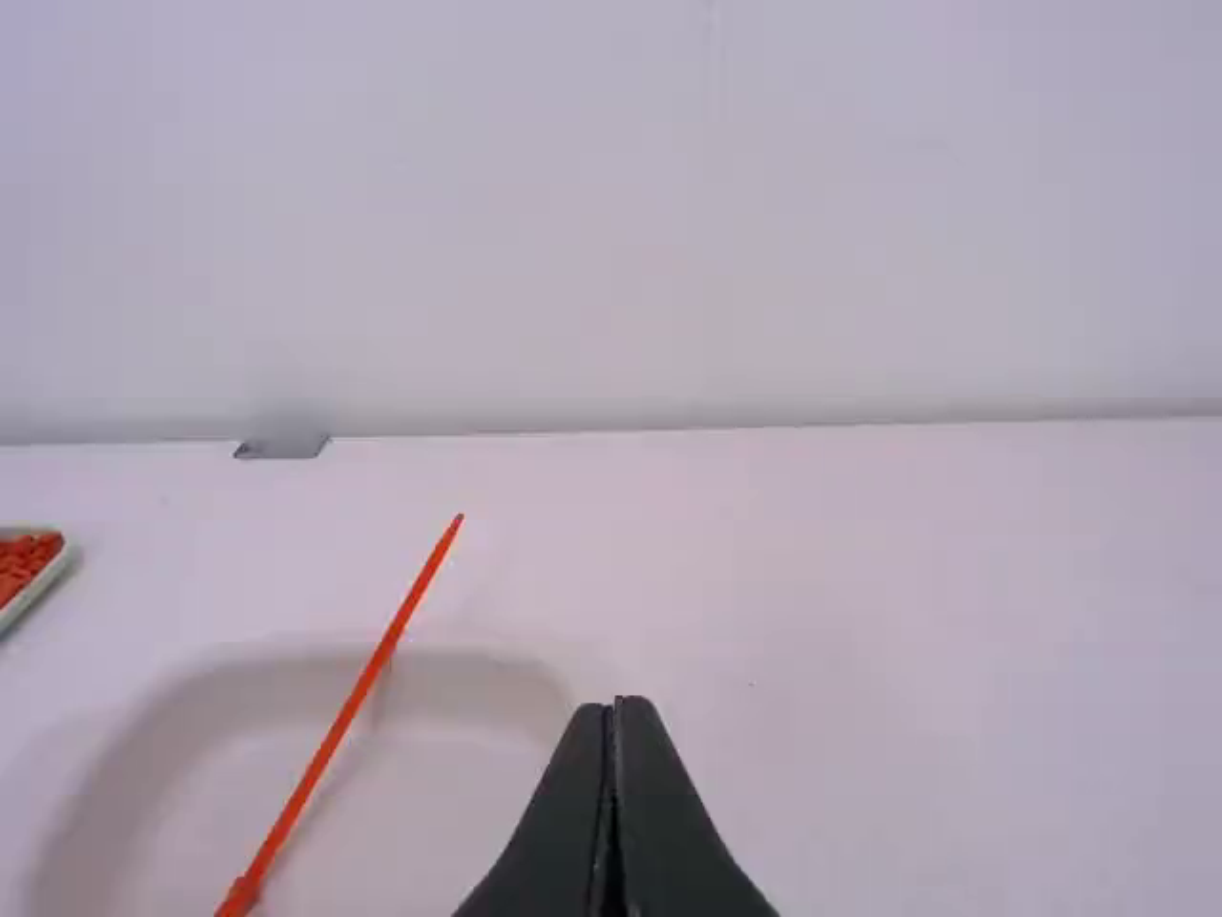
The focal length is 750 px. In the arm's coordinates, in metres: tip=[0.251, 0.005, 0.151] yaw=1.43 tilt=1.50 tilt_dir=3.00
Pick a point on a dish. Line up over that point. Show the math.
Dish: at (117, 765)
Spot straight below the gripper: below the picture
Offset right in the picture ≈ -0.194 m
Offset up in the picture ≈ 0.123 m
Picture right, in the arm's axes = (cos(yaw), sin(yaw)) = (cos(1.43), sin(1.43)) = (0.140, 0.990)
Picture up, in the arm's axes = (-sin(yaw), cos(yaw)) = (-0.990, 0.140)
Move = offset right × picture right + offset up × picture up = -0.194 × (0.140, 0.990) + 0.123 × (-0.990, 0.140) = (-0.149, -0.175) m
Target = tip + move = (0.251, 0.005) + (-0.149, -0.175) = (0.102, -0.170) m
Distance to move = √((-0.149)² + (-0.175)²) = 0.230 m
Lined up before the move (within 0.02 m)? 0.230 ≥ 0.02, so no
